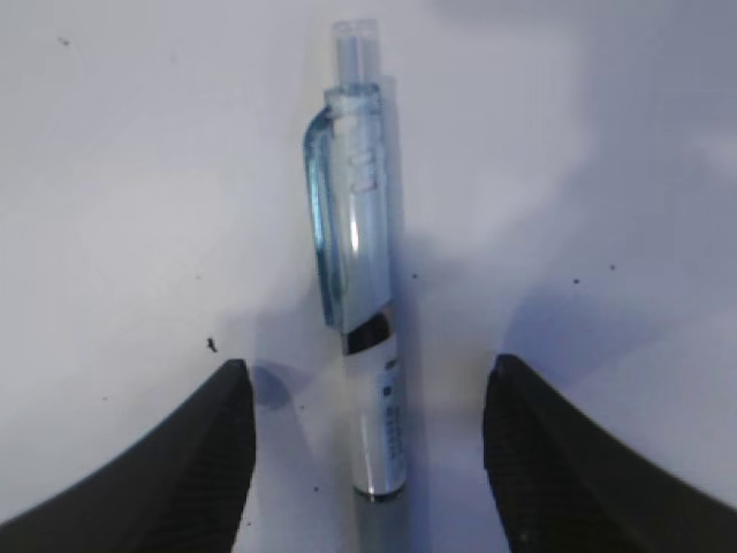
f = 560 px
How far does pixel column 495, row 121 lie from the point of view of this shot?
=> 114 millimetres
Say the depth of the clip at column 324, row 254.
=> 115 millimetres
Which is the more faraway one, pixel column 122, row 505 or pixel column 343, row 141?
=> Pixel column 343, row 141
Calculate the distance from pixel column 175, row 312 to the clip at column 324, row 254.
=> 38 millimetres
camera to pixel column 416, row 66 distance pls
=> 113 millimetres
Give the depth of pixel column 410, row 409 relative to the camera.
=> 128 millimetres
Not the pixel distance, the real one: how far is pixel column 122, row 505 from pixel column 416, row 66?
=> 90 millimetres
